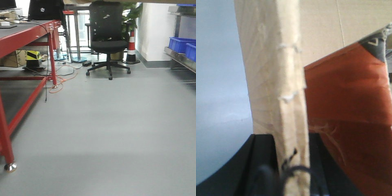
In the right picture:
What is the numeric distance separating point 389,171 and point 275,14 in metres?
0.12

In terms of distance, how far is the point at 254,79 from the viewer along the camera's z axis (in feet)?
0.51

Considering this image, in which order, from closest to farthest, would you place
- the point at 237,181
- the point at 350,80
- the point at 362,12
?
the point at 237,181 → the point at 350,80 → the point at 362,12

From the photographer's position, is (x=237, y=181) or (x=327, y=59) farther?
(x=327, y=59)

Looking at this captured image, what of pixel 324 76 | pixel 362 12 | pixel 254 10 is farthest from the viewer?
pixel 362 12

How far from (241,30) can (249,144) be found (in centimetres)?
13.1

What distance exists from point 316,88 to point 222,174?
0.15 metres

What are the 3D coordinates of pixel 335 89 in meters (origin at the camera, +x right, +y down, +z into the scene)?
(0.033, -0.007, 0.165)

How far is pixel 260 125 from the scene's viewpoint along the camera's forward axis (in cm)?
15.1

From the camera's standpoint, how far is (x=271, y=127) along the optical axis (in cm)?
10.8

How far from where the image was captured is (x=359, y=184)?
18.5 cm

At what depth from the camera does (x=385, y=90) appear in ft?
0.45

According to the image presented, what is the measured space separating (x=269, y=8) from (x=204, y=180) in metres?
0.07

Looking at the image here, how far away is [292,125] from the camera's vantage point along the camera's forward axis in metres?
0.08

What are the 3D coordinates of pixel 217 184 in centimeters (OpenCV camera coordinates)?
(-2.5, 2.9, 6.8)

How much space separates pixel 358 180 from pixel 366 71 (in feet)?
0.34

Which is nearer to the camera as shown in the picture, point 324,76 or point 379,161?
point 379,161

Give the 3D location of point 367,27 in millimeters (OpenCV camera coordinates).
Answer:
(116, -111, 324)

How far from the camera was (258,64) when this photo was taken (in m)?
0.12

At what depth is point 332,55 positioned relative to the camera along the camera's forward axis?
0.576 ft

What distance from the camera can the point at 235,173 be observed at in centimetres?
7.5

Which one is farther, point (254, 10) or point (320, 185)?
point (254, 10)

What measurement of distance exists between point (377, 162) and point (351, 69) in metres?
0.07
